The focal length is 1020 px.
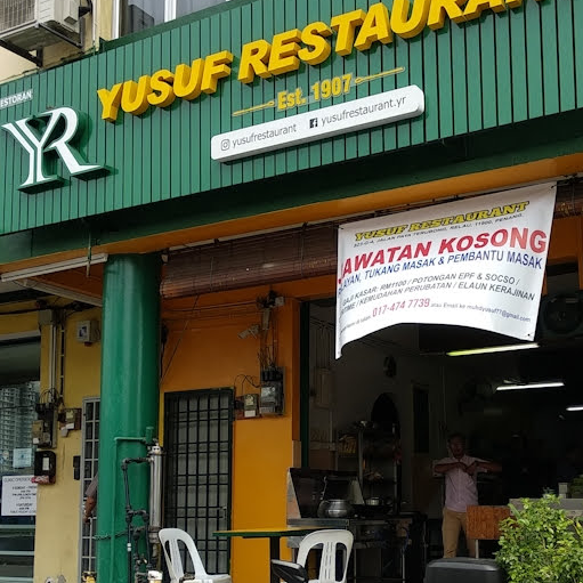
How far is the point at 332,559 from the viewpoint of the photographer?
8659 mm

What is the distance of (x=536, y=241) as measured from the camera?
6.85 meters

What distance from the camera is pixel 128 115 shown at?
8.67 meters

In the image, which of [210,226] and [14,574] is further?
[14,574]

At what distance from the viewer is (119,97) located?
872 centimetres

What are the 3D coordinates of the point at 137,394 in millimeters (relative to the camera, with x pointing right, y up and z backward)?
(-1348, -902, -9063)

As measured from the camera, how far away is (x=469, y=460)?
11330 millimetres

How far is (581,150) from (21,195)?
16.8 feet

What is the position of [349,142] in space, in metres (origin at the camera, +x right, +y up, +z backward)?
(0.42, 1.08, -7.35)

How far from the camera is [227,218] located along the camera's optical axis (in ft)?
27.6

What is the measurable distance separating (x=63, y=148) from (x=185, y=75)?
1.38 m

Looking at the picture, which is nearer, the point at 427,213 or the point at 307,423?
the point at 427,213

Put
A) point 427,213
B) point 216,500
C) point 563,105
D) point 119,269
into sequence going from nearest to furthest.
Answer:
point 563,105 → point 427,213 → point 119,269 → point 216,500

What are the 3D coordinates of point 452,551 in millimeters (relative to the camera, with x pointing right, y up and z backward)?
(1765, -2857, -11100)

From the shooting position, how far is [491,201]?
7.26 metres

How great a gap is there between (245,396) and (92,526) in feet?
8.08

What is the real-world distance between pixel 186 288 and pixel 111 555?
240 centimetres

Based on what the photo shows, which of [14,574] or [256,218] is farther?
[14,574]

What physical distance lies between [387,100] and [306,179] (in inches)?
44.0

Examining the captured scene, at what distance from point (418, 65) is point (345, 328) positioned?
1.98 metres

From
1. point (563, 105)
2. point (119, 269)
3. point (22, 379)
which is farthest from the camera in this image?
point (22, 379)

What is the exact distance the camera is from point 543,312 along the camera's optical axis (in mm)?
10063

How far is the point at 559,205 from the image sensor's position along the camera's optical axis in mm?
7085
